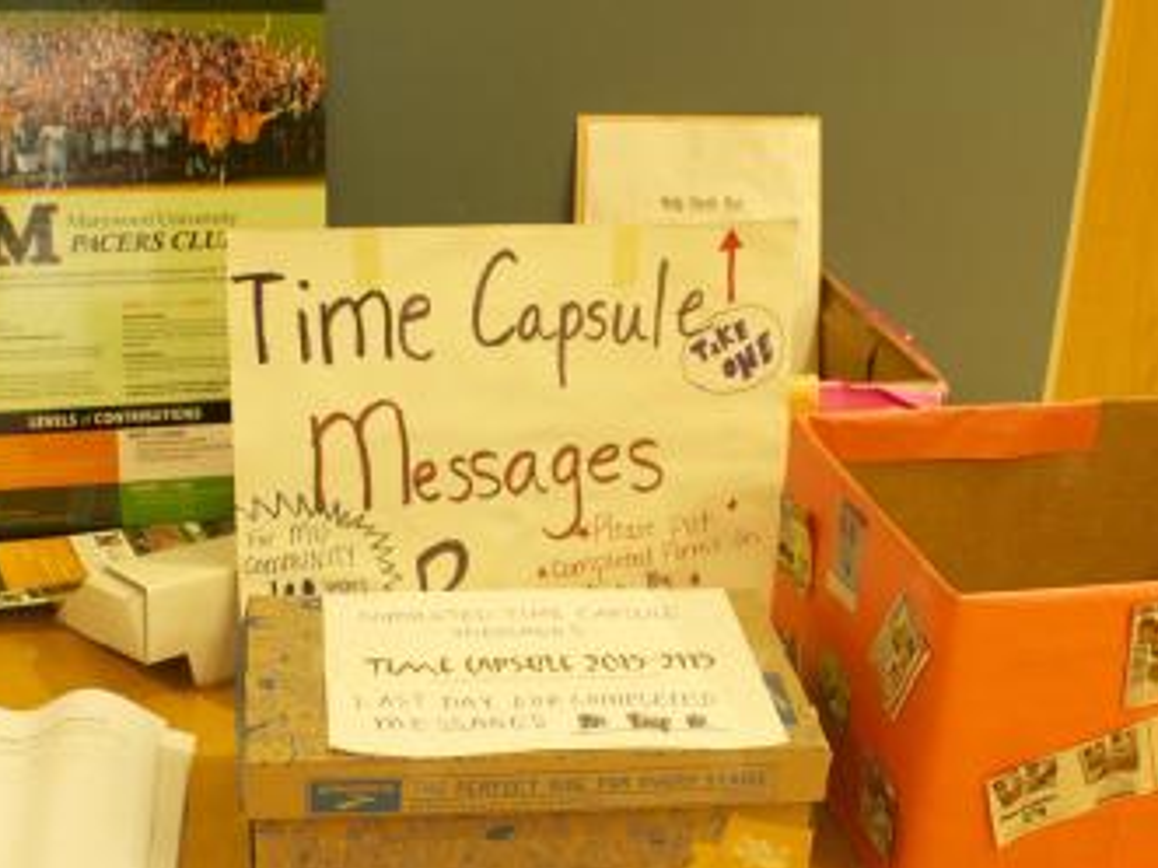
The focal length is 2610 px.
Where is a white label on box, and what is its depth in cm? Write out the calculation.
Position in the image: (540, 673)
Edge pixels: (327, 670), (760, 677)
Apparent size = sqrt((760 - 327)**2 + (677 - 670)**2) = 433 px
Physical size ~ 26.7 cm
Depth = focal length * physical size / apparent size = 2610 * 26.7 / 433 = 160.9 cm
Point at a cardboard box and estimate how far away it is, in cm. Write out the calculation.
Position in the image: (505, 817)
Edge pixels: (246, 796), (806, 831)
Apparent size = sqrt((806 - 246)**2 + (831 - 796)**2) = 561 px
Physical size ~ 33.3 cm
Depth = focal length * physical size / apparent size = 2610 * 33.3 / 561 = 154.9 cm
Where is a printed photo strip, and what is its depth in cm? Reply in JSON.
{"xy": [1079, 778], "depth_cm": 160.0}
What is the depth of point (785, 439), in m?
1.785
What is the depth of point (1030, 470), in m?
1.845
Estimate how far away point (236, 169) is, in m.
1.931
